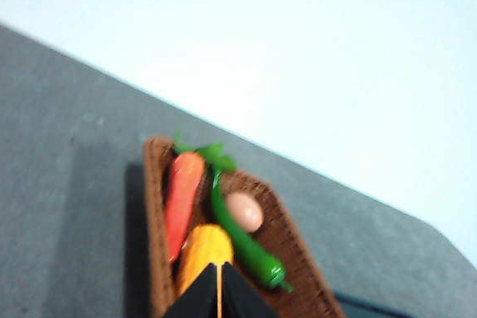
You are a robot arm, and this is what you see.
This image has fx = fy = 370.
Please estimate the fingertips' distance from the orange-yellow corn. Use cm. No need to be exact. 21cm.
Does the TCP fall short of the green pepper after 60cm along its heading? Answer yes or no. No.
Looking at the gripper, is the green pepper off to its left or its right? Right.
State the lateral offset of the pale egg with respect to the gripper tips. Use cm. No need to be exact. Right 3cm.
Would the hand remain short of the red-orange carrot following a 20cm forward move along its axis? Answer yes or no. Yes.
